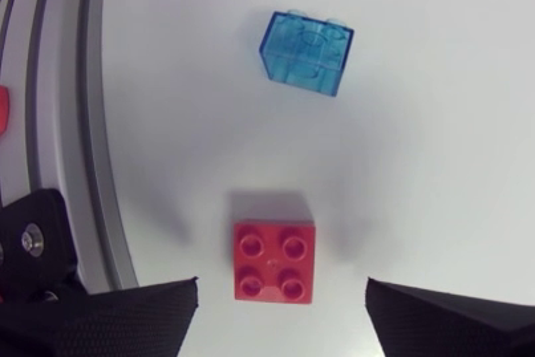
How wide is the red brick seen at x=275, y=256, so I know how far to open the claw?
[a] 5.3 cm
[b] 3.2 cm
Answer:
b
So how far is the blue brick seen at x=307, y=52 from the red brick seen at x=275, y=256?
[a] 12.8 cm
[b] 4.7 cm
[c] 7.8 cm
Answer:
c
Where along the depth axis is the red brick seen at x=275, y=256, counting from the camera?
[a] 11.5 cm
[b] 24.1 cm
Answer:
a
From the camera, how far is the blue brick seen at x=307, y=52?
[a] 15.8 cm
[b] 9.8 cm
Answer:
b
